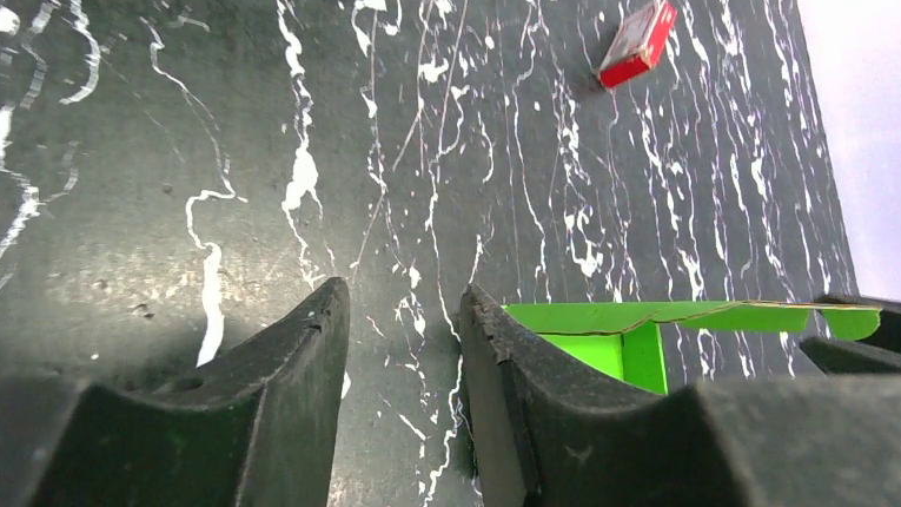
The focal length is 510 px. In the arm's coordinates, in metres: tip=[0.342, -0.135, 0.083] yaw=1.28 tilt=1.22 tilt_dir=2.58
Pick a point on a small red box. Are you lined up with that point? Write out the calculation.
Small red box: pixel (633, 56)
Spot straight below the gripper: (301, 309)
Error right in the image ~ 0.208 m
Error up in the image ~ 0.176 m
Image right, in the arm's axes = (cos(yaw), sin(yaw)) = (cos(1.28), sin(1.28)) = (0.287, 0.958)
Image up, in the arm's axes = (-sin(yaw), cos(yaw)) = (-0.958, 0.287)
Move = error right * image right + error up * image up = 0.208 * (0.287, 0.958) + 0.176 * (-0.958, 0.287) = (-0.109, 0.250) m
Target = tip + move = (0.342, -0.135) + (-0.109, 0.250) = (0.233, 0.115) m
Length of the move = sqrt((-0.109)**2 + 0.250**2) = 0.273 m
Lined up (within 0.02 m)? 0.273 >= 0.02, so no
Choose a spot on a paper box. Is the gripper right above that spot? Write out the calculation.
Paper box: pixel (604, 348)
Spot straight below the gripper: (301, 309)
Error right in the image ~ 0.196 m
Error up in the image ~ -0.012 m
Image right, in the arm's axes = (cos(yaw), sin(yaw)) = (cos(1.28), sin(1.28)) = (0.287, 0.958)
Image up, in the arm's axes = (-sin(yaw), cos(yaw)) = (-0.958, 0.287)
Move = error right * image right + error up * image up = 0.196 * (0.287, 0.958) + (-0.012) * (-0.958, 0.287) = (0.068, 0.184) m
Target = tip + move = (0.342, -0.135) + (0.068, 0.184) = (0.410, 0.049) m
Length of the move = sqrt(0.068**2 + 0.184**2) = 0.196 m
Lined up (within 0.02 m)? 0.196 >= 0.02, so no
